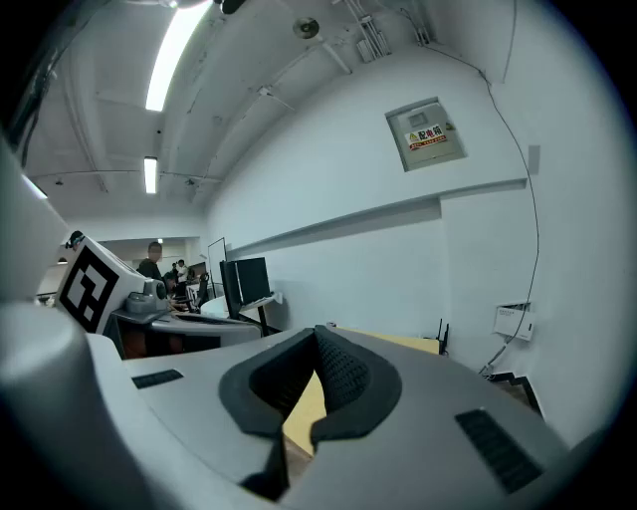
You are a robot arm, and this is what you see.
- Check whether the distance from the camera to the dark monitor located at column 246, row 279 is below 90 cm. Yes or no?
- No
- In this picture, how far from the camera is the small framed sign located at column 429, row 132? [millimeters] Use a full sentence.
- Measured from the camera, the small framed sign located at column 429, row 132 is 779 mm away.
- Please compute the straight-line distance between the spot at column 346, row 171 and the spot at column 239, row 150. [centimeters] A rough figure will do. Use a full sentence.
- The distance separating the spot at column 346, row 171 and the spot at column 239, row 150 is roughly 212 cm.
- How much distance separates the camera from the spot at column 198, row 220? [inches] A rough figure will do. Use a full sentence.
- Relative to the camera, the spot at column 198, row 220 sits at a depth of 136 in.
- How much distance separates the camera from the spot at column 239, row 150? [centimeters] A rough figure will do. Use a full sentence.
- From where the picture was taken, the spot at column 239, row 150 is about 213 cm away.
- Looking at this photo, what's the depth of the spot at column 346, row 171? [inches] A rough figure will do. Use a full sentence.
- The spot at column 346, row 171 is at a depth of 47 in.
